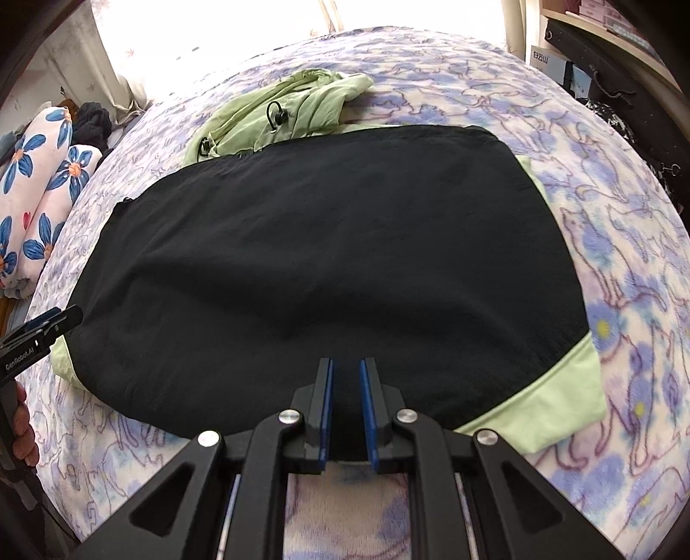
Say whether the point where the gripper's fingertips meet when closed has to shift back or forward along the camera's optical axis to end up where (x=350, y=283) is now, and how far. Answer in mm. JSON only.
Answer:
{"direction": "forward", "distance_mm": 30}

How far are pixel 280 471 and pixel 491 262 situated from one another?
0.150 meters

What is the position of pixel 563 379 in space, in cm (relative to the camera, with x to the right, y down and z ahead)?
(12.5, 4.8, 10.8)

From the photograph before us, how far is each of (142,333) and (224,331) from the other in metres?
0.094

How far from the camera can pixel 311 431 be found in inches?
2.85

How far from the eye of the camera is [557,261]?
12.6 centimetres

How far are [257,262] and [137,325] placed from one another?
134 mm

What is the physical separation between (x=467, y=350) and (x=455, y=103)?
0.341m

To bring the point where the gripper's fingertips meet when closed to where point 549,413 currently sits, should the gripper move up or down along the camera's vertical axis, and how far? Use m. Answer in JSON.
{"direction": "down", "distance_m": 0.028}

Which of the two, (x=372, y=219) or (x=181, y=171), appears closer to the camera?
(x=372, y=219)

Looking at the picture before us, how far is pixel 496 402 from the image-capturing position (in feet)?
0.381

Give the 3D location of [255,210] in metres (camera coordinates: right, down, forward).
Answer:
(-0.074, -0.070, 0.197)

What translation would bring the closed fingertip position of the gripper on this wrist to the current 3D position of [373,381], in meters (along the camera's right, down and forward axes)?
(0.009, -0.004, -0.031)

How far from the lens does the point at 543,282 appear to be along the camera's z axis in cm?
12.5

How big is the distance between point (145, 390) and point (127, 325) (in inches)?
3.07

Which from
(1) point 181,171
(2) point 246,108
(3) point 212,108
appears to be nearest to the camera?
(1) point 181,171

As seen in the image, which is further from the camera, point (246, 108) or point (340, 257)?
point (246, 108)

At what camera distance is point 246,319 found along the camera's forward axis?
16.9 centimetres

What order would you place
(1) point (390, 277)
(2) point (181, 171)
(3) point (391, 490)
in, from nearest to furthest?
(3) point (391, 490) < (1) point (390, 277) < (2) point (181, 171)

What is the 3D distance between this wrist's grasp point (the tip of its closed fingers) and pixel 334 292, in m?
0.050

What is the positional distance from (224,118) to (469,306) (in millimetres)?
419

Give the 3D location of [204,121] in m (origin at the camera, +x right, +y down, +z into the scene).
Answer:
(-0.291, -0.361, 0.396)

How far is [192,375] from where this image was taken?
0.148m

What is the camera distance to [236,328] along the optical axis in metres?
0.166

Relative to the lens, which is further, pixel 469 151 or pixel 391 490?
pixel 469 151

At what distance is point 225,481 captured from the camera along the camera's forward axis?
0.059 metres

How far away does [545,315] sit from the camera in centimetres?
11.8
